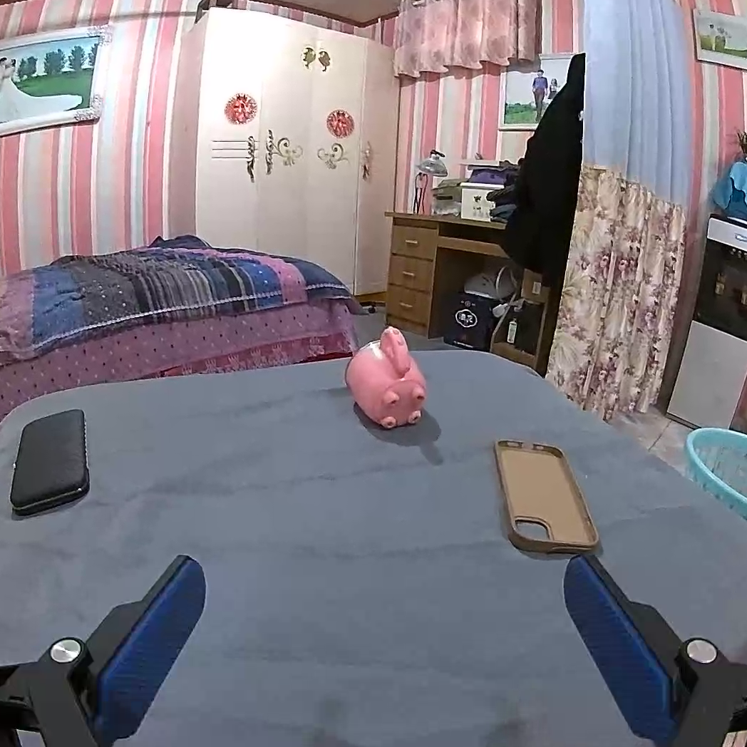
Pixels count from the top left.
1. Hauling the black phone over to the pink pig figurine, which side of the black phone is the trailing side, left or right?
Left
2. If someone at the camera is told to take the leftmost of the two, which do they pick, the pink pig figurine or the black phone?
The black phone
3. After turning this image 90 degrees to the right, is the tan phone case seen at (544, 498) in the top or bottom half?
Bottom
